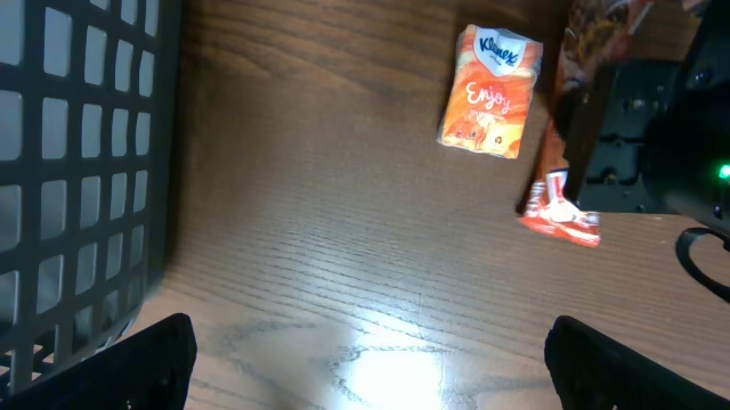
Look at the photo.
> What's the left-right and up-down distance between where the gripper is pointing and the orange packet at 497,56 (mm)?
79 mm to the right, then 55 mm up
